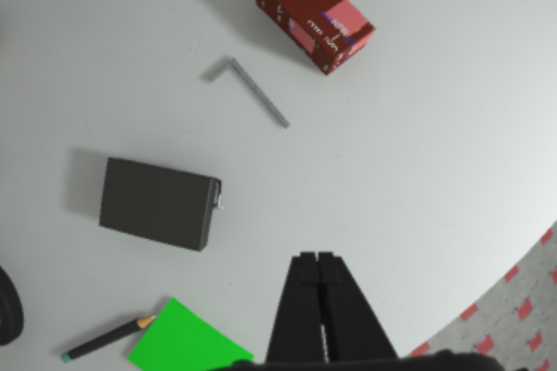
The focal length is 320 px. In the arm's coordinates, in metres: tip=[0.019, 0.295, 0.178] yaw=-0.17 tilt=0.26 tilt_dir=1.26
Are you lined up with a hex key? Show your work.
Hex key: at (253, 86)
Spot straight below the gripper: (297, 225)
Gap right in the picture ~ -0.033 m
Gap up in the picture ~ 0.097 m
Picture right, in the arm's axes = (cos(yaw), sin(yaw)) = (cos(-0.17), sin(-0.17)) = (0.986, -0.169)
Picture up, in the arm's axes = (-sin(yaw), cos(yaw)) = (0.169, 0.986)
Move = gap right * picture right + gap up * picture up = -0.033 * (0.986, -0.169) + 0.097 * (0.169, 0.986) = (-0.016, 0.101) m
Goal = tip + move = (0.019, 0.295) + (-0.016, 0.101) = (0.003, 0.396) m
Length of the move = sqrt((-0.016)**2 + 0.101**2) = 0.102 m
Lined up (within 0.02 m)? 0.102 >= 0.02, so no
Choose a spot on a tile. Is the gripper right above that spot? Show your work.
Tile: at (183, 346)
Spot straight below the gripper: (297, 225)
Gap right in the picture ~ -0.088 m
Gap up in the picture ~ -0.099 m
Picture right, in the arm's axes = (cos(yaw), sin(yaw)) = (cos(-0.17), sin(-0.17)) = (0.986, -0.169)
Picture up, in the arm's axes = (-sin(yaw), cos(yaw)) = (0.169, 0.986)
Move = gap right * picture right + gap up * picture up = -0.088 * (0.986, -0.169) + (-0.099) * (0.169, 0.986) = (-0.103, -0.083) m
Goal = tip + move = (0.019, 0.295) + (-0.103, -0.083) = (-0.084, 0.212) m
Length of the move = sqrt((-0.103)**2 + (-0.083)**2) = 0.132 m
Lined up (within 0.02 m)? 0.132 >= 0.02, so no
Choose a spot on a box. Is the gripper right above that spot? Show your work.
Box: at (158, 204)
Spot straight below the gripper: (297, 225)
Gap right in the picture ~ -0.093 m
Gap up in the picture ~ 0.015 m
Picture right, in the arm's axes = (cos(yaw), sin(yaw)) = (cos(-0.17), sin(-0.17)) = (0.986, -0.169)
Picture up, in the arm's axes = (-sin(yaw), cos(yaw)) = (0.169, 0.986)
Move = gap right * picture right + gap up * picture up = -0.093 * (0.986, -0.169) + 0.015 * (0.169, 0.986) = (-0.089, 0.031) m
Goal = tip + move = (0.019, 0.295) + (-0.089, 0.031) = (-0.070, 0.326) m
Length of the move = sqrt((-0.089)**2 + 0.031**2) = 0.094 m
Lined up (within 0.02 m)? 0.094 >= 0.02, so no
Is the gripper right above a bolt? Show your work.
Bolt: at (219, 196)
Spot straight below the gripper: (297, 225)
Gap right in the picture ~ -0.055 m
Gap up in the picture ~ 0.020 m
Picture right, in the arm's axes = (cos(yaw), sin(yaw)) = (cos(-0.17), sin(-0.17)) = (0.986, -0.169)
Picture up, in the arm's axes = (-sin(yaw), cos(yaw)) = (0.169, 0.986)
Move = gap right * picture right + gap up * picture up = -0.055 * (0.986, -0.169) + 0.020 * (0.169, 0.986) = (-0.051, 0.029) m
Goal = tip + move = (0.019, 0.295) + (-0.051, 0.029) = (-0.032, 0.324) m
Length of the move = sqrt((-0.051)**2 + 0.029**2) = 0.059 m
Lined up (within 0.02 m)? 0.059 >= 0.02, so no
